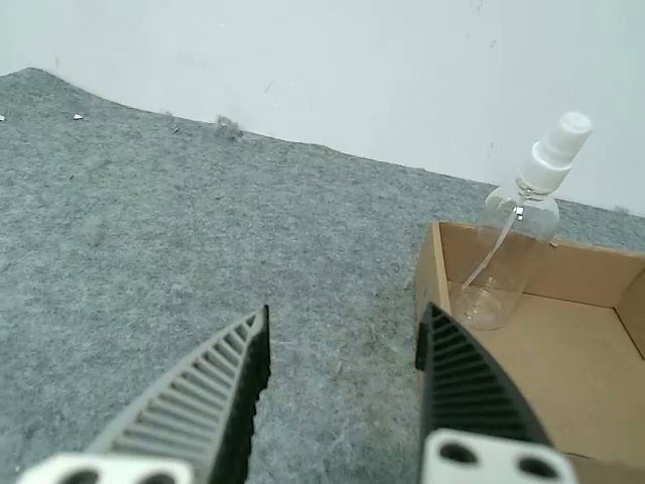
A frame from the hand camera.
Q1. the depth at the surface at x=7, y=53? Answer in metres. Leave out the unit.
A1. 0.620

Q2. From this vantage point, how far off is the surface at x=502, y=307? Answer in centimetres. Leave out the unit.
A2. 37.9

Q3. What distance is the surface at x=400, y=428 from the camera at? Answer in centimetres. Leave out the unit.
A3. 31.9

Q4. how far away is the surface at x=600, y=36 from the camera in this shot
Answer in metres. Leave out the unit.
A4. 0.454

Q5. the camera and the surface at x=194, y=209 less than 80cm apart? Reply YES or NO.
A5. YES

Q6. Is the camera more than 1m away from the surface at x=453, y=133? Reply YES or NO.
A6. NO

